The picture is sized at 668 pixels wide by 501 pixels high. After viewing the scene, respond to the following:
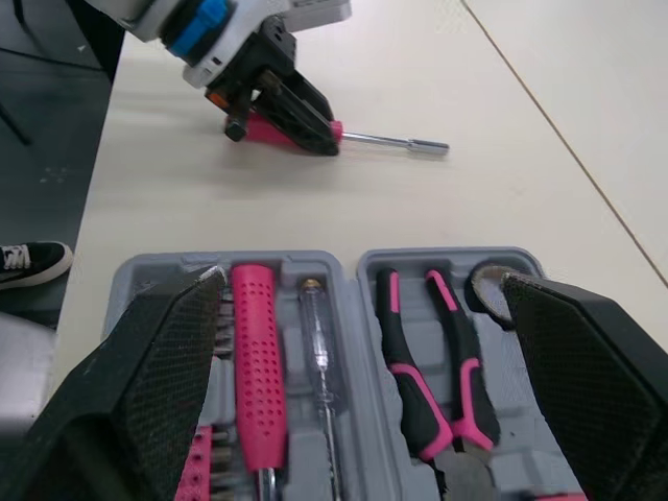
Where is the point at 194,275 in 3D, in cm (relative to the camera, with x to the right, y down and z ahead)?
(-3.1, 0.5, 9.0)

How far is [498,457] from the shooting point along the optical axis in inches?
7.39

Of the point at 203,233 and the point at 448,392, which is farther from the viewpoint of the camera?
the point at 203,233

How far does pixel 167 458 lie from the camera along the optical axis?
6.8 centimetres

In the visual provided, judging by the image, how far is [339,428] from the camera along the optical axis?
0.183m

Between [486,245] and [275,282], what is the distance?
14.7 centimetres

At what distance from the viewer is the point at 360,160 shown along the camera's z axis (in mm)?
306

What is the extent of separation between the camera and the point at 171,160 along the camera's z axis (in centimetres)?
27.7

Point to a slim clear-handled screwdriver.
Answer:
(318,356)

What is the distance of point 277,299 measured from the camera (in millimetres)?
223

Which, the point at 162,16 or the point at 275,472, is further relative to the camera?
the point at 162,16

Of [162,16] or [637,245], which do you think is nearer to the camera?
[162,16]

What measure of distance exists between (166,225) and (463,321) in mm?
183

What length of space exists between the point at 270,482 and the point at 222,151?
0.213 m

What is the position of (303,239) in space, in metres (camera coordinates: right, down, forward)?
(-0.020, -0.008, 0.254)

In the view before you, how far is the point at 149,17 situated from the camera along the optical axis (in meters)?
0.224

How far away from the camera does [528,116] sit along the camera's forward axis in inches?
15.13

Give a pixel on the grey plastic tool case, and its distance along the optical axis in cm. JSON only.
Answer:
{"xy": [283, 258], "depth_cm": 22.6}

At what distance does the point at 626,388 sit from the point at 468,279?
189 mm

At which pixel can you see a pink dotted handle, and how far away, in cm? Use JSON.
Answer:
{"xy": [256, 356], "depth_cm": 19.2}
